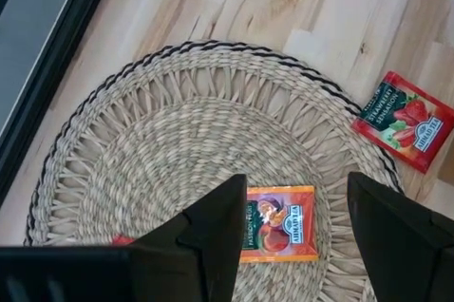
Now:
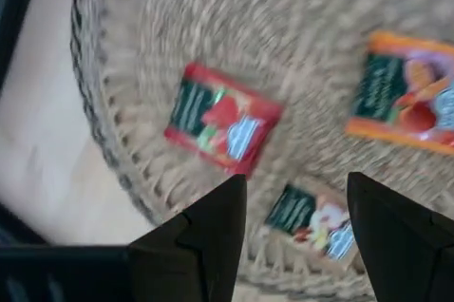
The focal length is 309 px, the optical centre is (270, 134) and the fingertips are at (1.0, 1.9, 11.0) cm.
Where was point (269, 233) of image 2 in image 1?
out of view
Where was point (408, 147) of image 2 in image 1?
[281, 263]
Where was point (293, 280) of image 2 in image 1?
out of view
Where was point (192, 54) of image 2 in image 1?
[117, 229]
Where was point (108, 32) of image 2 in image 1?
[56, 212]
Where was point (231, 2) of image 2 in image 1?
[141, 189]
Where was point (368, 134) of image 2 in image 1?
[249, 260]
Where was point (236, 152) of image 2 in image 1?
out of view
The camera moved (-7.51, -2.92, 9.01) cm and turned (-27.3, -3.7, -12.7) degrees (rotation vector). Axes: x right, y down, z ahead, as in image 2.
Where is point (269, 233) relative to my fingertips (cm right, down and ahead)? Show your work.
Same point in image 1: out of view, so can't triangulate
Estimated depth ≈ 24.8 cm
Right of the camera = (x - centre x) · depth / focal length = (269 - 270) · 24.8 / 309 = -0.1 cm
Down from the camera = (y - centre y) · depth / focal length = (233 - 134) · 24.8 / 309 = 7.9 cm
Offset = (right, down, depth) - fingertips = (-0.1, 7.9, 24.8) - (1.0, 1.9, 11.0) = (-1.1, 6.0, 13.8) cm
If I closed now, would that point be between the fingertips? no
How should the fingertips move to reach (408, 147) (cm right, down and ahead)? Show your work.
Same point in image 1: (281, 263)
Lens distortion: small
Without the rotation = (281, 263) rotated by (27.3, 3.7, 12.7) degrees = (289, 112)
Shift in x = 289 - 408 = -119 px
Pixels from centre = 289 - 270 = 19 px
Depth = (focal length · move right - pixels from centre · move ahead) / shift = (309 · (-7.51) - 19 · 9.01) / (-119) = (-2320.59 - 171.19) / (-119) = -2491.78 / (-119) = 20.9 cm
Right of the camera = (x - centre x) · depth / focal length = (408 - 270) · 20.9 / 309 = 9.3 cm
Down from the camera = (y - centre y) · depth / focal length = (147 - 134) · 20.9 / 309 = 0.9 cm
Offset = (right, down, depth) - fingertips = (9.3, 0.9, 20.9) - (1.0, 1.9, 11.0) = (8.3, -1.0, 9.9) cm
If I closed now, would that point be between the fingertips? no
